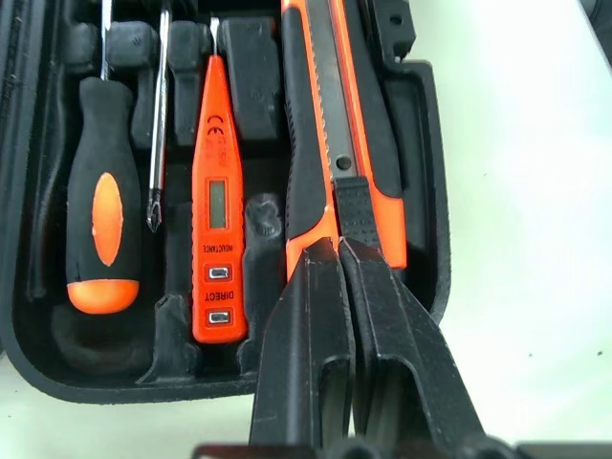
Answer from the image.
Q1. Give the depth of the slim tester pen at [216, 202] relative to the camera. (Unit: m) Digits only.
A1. 0.128

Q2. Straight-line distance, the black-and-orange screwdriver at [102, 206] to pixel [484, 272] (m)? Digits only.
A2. 0.141

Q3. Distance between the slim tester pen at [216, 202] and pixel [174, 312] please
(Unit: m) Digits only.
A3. 0.039

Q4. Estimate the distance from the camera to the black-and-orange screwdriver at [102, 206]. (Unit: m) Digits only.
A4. 0.122

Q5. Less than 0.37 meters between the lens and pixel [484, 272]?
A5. yes

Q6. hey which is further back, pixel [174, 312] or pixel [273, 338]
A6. pixel [174, 312]

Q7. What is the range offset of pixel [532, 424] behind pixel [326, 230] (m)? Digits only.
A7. 0.021

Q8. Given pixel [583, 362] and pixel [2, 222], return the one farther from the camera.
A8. pixel [583, 362]

